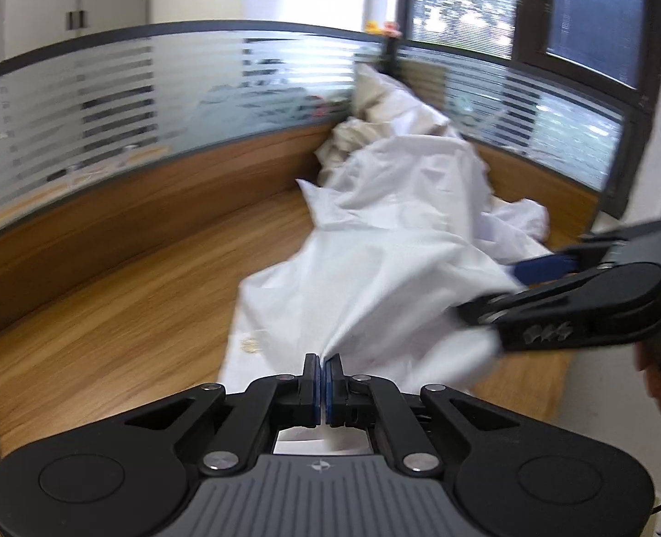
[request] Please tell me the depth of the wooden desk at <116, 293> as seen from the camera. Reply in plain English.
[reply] Maybe 43.9 cm.
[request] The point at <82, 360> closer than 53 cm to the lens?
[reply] Yes.
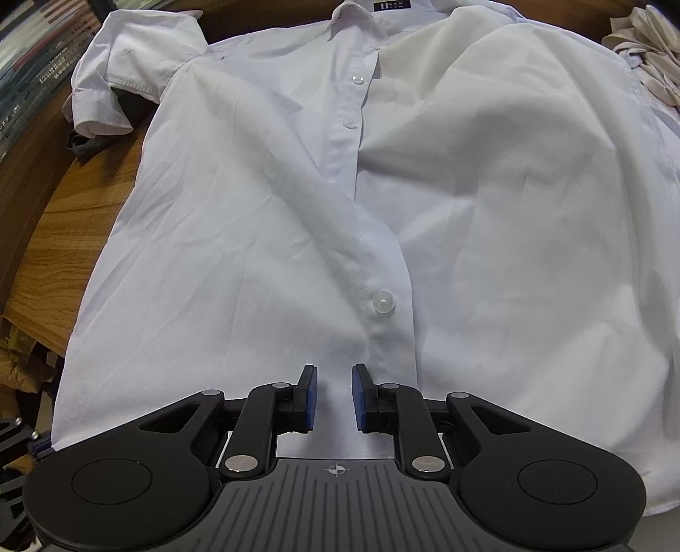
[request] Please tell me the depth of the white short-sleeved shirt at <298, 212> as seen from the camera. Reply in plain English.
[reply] Maybe 19.5 cm.
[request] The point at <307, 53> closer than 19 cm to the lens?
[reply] No.
